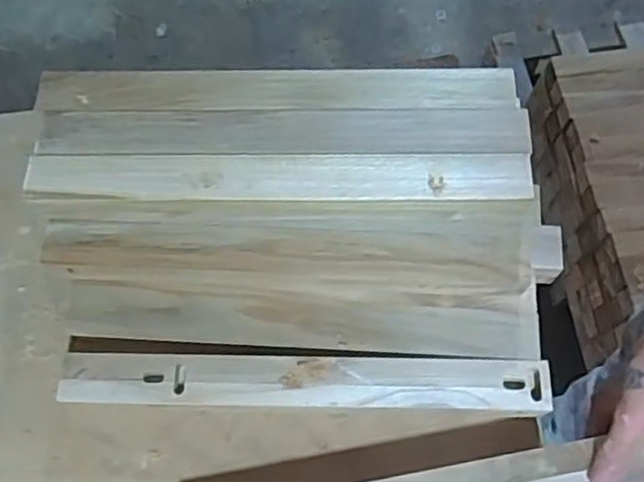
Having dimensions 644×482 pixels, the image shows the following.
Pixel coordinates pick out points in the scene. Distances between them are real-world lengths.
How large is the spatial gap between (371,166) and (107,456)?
37.1 centimetres

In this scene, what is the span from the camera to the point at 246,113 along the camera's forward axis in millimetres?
618

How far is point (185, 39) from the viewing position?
5.621ft

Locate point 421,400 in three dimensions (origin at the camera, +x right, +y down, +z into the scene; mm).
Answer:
(90, 146, 598)

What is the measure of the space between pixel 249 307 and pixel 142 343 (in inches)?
4.34

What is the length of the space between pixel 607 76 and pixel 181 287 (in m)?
0.893

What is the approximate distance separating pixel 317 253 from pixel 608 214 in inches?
26.30

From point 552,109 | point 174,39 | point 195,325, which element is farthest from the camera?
point 174,39

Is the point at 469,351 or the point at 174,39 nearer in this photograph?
the point at 469,351

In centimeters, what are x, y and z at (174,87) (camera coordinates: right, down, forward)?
(-14.2, -14.8, 63.2)

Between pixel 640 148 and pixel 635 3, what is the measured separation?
0.668 m

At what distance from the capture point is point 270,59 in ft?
5.371

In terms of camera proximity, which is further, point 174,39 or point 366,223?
point 174,39

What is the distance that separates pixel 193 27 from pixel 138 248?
4.079ft

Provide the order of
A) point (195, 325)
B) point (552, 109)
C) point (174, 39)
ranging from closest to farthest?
point (195, 325), point (552, 109), point (174, 39)

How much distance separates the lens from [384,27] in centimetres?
161.5

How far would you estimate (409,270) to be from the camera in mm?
600

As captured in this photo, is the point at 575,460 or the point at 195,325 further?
the point at 195,325

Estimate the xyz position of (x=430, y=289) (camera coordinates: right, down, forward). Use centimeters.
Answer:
(10.3, 4.7, 62.6)

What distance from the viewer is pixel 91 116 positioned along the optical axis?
628mm

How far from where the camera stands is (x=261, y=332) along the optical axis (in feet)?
2.082

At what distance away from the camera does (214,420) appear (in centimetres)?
63.4

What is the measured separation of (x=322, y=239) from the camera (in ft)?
2.006
